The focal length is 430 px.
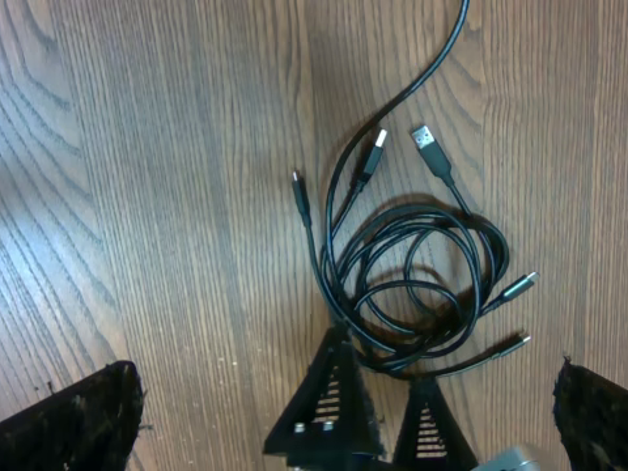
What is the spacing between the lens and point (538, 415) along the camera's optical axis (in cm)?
36.4

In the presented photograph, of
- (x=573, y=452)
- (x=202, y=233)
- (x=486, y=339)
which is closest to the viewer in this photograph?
(x=573, y=452)

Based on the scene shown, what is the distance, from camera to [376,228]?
0.321 metres

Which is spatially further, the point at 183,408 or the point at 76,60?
the point at 183,408

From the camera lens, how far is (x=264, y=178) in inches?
12.26

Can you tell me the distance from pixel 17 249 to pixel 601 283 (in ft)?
1.488

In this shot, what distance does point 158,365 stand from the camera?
34.3 cm

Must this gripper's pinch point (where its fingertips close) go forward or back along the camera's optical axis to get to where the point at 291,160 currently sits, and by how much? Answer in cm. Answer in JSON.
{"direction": "forward", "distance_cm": 21.4}

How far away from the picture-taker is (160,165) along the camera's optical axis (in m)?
0.308

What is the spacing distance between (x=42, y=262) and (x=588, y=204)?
1.366 ft

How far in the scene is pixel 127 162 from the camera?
307 mm

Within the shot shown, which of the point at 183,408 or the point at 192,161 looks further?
the point at 183,408

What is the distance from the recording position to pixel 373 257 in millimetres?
325

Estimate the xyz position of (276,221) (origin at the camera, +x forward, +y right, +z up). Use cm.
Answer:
(31.9, -2.7, 1.0)

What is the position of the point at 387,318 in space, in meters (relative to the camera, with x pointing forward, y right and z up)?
(0.338, 0.060, -0.067)

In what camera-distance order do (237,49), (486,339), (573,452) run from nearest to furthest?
1. (573,452)
2. (237,49)
3. (486,339)

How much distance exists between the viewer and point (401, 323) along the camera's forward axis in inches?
13.36

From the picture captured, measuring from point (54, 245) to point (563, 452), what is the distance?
0.464m

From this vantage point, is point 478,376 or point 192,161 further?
point 478,376

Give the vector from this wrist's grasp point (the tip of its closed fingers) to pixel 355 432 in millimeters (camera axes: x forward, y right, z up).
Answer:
(111, 12, -62)

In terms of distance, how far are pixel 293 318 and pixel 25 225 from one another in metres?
0.201

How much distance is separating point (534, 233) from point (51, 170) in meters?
0.359

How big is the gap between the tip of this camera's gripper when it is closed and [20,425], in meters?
0.059

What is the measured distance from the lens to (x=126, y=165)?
308 mm

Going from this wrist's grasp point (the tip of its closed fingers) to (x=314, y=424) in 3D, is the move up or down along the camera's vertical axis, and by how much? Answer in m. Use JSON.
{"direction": "down", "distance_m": 0.070}

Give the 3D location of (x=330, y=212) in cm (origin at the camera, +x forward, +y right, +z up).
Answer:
(31.7, 1.3, 1.7)

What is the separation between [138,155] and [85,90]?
2.02 inches
